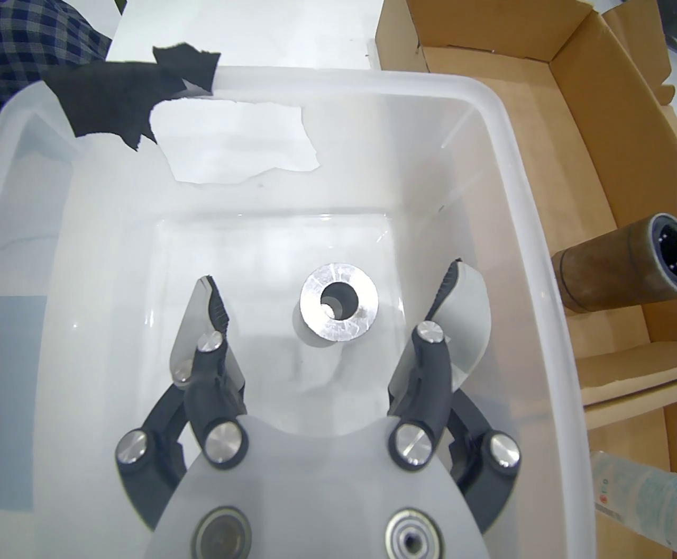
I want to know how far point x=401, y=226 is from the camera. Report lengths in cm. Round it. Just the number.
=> 18
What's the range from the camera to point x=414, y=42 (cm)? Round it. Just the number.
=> 16
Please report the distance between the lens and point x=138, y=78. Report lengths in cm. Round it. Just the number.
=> 9
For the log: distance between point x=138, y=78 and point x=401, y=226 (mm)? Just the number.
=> 160
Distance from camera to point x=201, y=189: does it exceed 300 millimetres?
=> No.
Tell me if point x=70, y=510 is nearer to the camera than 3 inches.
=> No.
